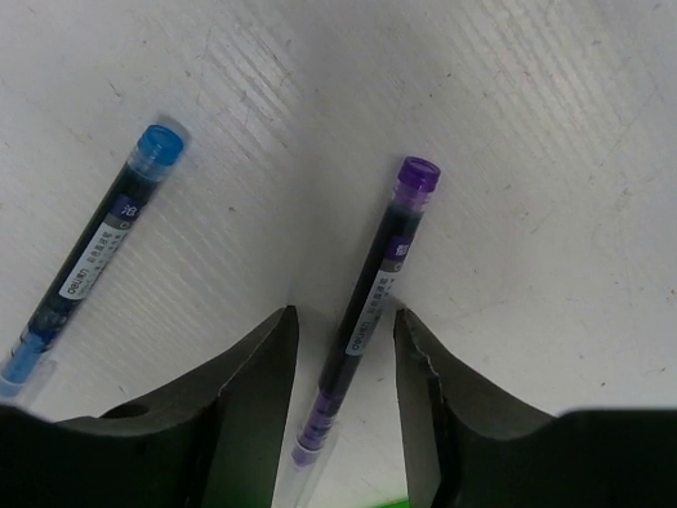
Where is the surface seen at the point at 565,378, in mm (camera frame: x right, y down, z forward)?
(70, 39, 151)

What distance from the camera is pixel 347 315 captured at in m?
0.143

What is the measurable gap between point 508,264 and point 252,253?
0.070 metres

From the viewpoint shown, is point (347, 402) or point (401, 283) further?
point (347, 402)

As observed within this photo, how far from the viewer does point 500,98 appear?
114 millimetres

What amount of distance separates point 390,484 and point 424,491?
112mm

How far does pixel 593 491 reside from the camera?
1.20 inches

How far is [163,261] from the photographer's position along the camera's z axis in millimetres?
146

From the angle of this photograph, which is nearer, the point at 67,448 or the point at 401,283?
the point at 67,448

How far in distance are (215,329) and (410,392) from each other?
73 millimetres

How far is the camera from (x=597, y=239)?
0.128 metres

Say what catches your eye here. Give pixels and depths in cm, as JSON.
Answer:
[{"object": "purple pen", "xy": [373, 268], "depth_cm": 13.3}, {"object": "blue pen", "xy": [94, 257], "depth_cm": 14.0}]

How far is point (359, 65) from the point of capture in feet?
0.375

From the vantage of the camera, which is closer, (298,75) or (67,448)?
(67,448)

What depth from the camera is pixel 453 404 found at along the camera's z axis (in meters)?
0.078

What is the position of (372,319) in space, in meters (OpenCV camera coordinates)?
(0.009, 0.018, 0.140)

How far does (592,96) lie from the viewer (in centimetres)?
11.1

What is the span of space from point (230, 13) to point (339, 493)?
16.5cm
